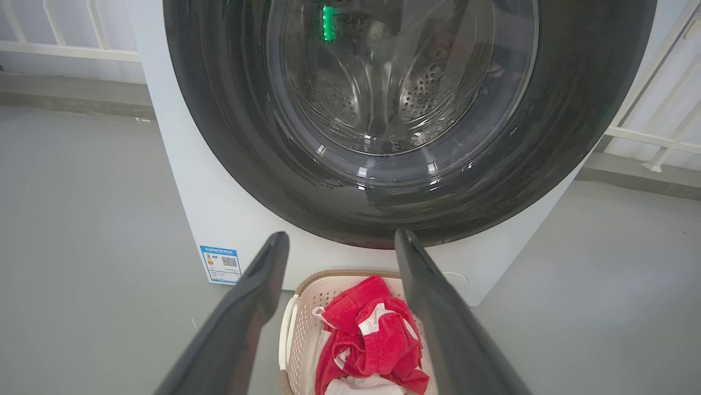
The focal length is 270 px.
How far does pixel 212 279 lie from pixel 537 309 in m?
0.75

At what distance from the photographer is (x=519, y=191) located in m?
0.34

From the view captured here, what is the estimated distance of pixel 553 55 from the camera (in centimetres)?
26.4

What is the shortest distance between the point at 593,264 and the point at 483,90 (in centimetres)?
78.2

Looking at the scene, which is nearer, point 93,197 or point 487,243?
point 487,243

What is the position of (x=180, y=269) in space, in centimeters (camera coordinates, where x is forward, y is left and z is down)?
(61.8, 39.0, 18.7)

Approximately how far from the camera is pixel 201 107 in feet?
1.02

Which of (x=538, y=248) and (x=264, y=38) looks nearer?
(x=264, y=38)

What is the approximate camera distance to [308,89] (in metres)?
0.35

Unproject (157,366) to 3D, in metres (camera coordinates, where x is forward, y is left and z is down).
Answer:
(0.459, 0.337, 0.314)

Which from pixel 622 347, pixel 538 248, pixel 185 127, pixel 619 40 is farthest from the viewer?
pixel 538 248

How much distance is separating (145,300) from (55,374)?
172 mm

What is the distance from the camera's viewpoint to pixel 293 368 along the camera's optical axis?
381 mm

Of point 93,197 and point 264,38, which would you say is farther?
point 93,197

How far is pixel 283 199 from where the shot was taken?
14.98 inches

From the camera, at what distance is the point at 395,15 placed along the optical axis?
29.5 cm

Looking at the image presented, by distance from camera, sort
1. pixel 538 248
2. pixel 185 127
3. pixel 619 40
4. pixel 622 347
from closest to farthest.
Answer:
1. pixel 619 40
2. pixel 185 127
3. pixel 622 347
4. pixel 538 248

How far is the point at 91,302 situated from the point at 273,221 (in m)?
0.45

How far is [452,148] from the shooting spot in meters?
0.38

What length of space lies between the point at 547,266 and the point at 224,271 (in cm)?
83.7

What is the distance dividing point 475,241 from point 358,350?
263mm

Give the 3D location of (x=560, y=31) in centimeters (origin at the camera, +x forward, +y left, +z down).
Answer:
(25.0, -20.4, -15.1)

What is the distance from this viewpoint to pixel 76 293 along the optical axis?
540 mm
